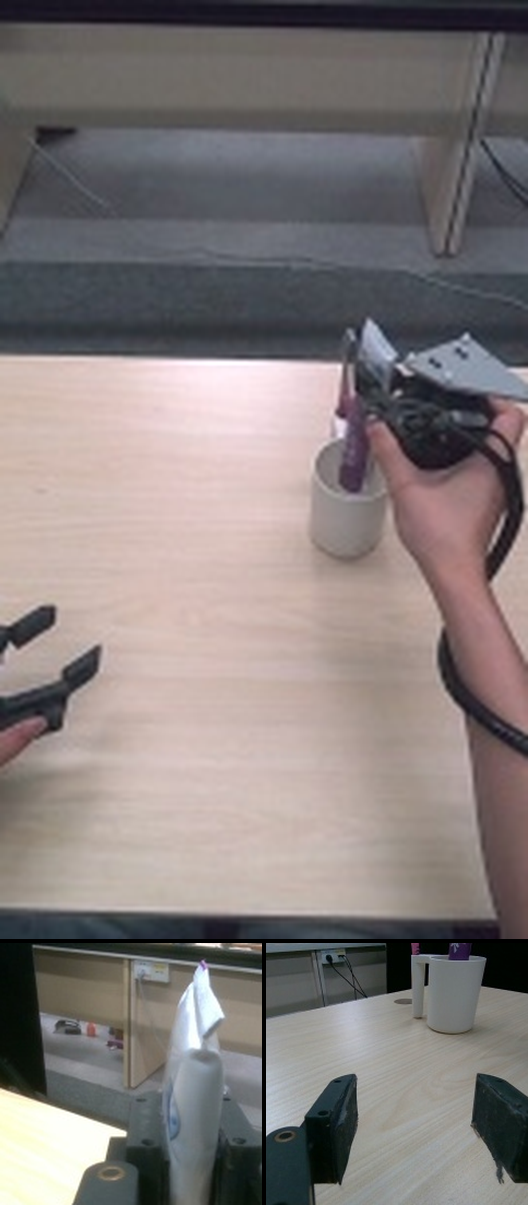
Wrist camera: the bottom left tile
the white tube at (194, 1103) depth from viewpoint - 7.2 cm
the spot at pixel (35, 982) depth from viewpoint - 132.0 cm
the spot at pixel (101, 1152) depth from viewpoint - 41.1 cm
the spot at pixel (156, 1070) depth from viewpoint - 201.1 cm
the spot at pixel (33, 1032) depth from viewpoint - 140.0 cm
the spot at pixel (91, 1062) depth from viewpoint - 219.8 cm
